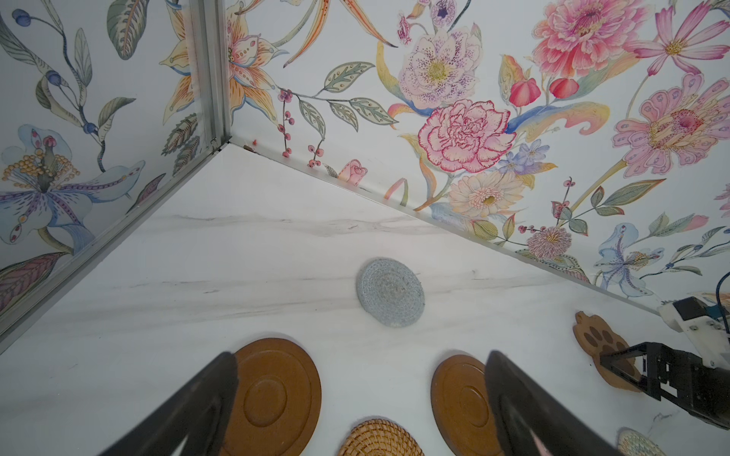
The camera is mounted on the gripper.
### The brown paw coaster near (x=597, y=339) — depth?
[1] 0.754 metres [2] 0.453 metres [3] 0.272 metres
[2] 0.453 metres

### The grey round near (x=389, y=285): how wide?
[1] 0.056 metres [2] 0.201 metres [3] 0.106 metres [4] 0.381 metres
[3] 0.106 metres

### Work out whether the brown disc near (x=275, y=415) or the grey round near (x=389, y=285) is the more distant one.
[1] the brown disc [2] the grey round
[2] the grey round

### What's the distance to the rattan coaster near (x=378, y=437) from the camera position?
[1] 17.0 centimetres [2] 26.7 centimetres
[2] 26.7 centimetres

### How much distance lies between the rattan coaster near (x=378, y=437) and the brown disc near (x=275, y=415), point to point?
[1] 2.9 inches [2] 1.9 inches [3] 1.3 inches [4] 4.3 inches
[4] 4.3 inches

